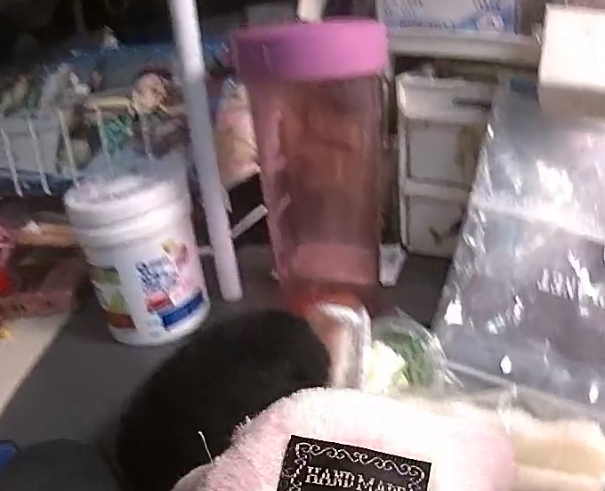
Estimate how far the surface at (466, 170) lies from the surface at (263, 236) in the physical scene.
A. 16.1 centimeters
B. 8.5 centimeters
A

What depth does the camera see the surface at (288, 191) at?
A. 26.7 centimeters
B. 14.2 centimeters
A

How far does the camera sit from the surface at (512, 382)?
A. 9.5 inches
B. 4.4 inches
A

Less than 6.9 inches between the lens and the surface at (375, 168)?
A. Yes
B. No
B

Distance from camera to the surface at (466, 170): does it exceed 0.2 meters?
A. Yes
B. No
A

